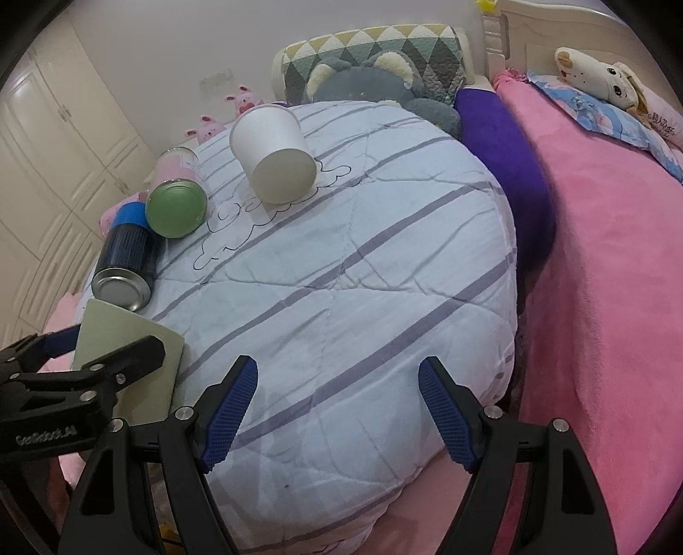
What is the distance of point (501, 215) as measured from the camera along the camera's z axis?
15.9 cm

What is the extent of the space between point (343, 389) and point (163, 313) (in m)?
0.165

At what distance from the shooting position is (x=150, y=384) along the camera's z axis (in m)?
0.121

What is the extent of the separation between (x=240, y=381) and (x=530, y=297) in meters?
0.563

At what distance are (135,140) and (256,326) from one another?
7.094ft

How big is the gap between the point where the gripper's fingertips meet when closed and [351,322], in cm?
2.3

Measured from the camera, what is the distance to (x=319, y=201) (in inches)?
7.64

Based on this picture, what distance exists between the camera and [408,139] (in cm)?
21.1

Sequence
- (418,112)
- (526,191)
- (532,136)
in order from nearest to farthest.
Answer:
1. (526,191)
2. (532,136)
3. (418,112)

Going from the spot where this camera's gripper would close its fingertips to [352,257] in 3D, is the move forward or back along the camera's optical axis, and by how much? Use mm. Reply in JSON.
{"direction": "forward", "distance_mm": 28}

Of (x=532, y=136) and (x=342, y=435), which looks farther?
(x=532, y=136)

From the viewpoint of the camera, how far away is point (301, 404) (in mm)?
120

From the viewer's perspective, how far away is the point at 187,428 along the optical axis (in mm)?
64

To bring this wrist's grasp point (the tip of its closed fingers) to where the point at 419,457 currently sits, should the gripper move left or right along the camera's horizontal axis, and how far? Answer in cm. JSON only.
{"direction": "right", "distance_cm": 3.8}

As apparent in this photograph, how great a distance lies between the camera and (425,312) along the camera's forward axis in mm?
128

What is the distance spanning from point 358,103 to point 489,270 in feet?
0.972

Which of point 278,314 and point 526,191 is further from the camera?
point 526,191

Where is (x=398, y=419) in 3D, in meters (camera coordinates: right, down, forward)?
(0.028, 0.058, 0.108)

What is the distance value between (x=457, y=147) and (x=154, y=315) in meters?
0.308

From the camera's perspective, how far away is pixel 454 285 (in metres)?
0.131

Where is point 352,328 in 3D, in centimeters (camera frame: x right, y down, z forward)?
(0.8, 1.8, 13.4)

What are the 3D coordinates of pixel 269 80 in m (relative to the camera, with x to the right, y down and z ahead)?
(-0.315, -1.000, 0.913)

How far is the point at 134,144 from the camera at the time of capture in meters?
1.281

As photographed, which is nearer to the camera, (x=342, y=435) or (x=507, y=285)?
(x=342, y=435)

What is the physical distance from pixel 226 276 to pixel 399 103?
2.378 ft

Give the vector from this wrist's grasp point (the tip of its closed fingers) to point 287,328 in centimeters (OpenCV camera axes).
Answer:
(-2.9, -1.7, 1.5)

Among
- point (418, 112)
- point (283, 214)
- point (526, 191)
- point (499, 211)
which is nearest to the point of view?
point (499, 211)
